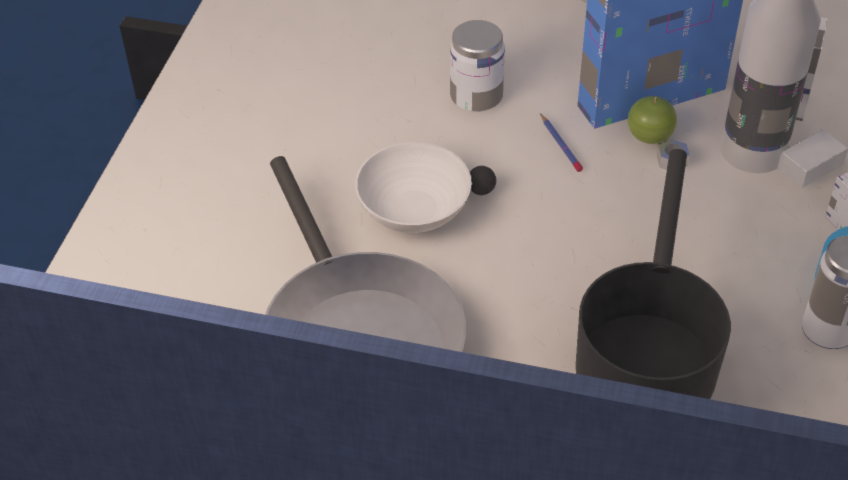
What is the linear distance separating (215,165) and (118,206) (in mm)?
142

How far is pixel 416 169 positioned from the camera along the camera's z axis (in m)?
1.80

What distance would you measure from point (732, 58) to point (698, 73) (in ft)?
0.40

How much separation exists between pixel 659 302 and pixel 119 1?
234.9 centimetres

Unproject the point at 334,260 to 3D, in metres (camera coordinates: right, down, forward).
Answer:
(-0.110, 0.025, 1.660)

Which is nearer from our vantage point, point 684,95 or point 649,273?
point 649,273

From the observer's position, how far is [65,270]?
5.619 ft

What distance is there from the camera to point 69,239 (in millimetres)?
1748

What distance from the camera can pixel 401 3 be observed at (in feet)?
6.78

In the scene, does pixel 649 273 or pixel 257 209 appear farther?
pixel 257 209

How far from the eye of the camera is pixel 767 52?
65.49 inches

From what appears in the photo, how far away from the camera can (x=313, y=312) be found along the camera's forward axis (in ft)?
5.43

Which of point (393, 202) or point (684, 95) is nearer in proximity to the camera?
point (393, 202)

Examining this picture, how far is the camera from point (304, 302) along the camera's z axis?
165.1 centimetres

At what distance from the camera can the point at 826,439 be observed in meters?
1.09

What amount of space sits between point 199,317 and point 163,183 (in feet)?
2.16

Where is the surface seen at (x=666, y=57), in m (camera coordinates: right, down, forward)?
(0.327, -0.246, 1.826)
